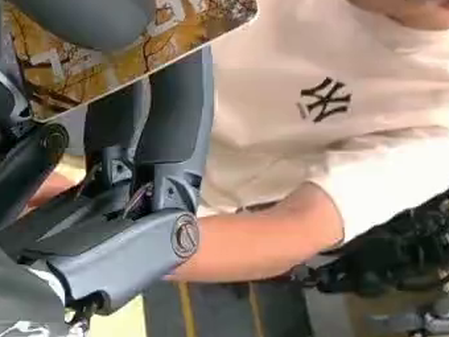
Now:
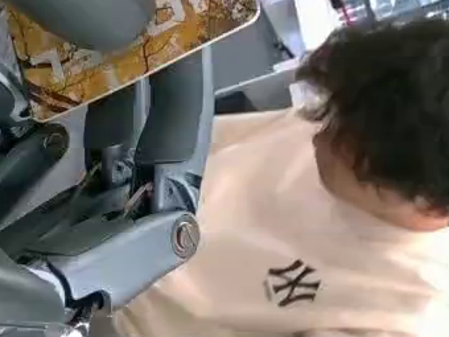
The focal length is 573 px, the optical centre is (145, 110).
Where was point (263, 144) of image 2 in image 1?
out of view
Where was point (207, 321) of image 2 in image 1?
[249, 148]
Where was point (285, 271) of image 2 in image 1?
[317, 90]
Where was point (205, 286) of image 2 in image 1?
[242, 117]
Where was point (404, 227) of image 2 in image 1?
[428, 28]
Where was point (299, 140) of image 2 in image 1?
out of view
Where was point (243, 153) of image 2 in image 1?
out of view
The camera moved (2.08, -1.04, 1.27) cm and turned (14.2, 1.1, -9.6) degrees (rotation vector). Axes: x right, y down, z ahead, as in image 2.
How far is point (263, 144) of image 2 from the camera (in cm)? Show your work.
In image 1: out of view, so can't triangulate
Depth: about 90.8 cm
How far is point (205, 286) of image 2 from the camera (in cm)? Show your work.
In image 1: (242, 117)
Lens distortion: small
Corrected for the turn = (242, 117) rotated by (-14.2, -1.1, 9.6) degrees = (219, 278)
Disparity in x = 219 - 205 = 14 px
Pixels from centre = 219 - 145 = 74 px
Depth = (focal length * move right - pixels from centre * move ahead) / disparity = (573 * 2.08 - 74 * 1.27) / 14 = (1191.84 - 93.98) / 14 = 1097.86 / 14 = 78.4 cm
